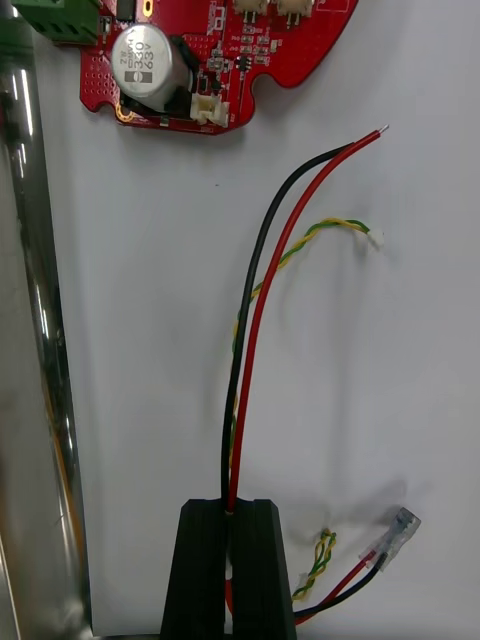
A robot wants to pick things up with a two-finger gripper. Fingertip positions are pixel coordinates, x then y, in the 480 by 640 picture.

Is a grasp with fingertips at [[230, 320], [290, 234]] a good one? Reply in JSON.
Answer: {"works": false, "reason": "slips"}

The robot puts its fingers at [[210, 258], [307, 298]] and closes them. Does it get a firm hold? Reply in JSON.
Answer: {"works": true}

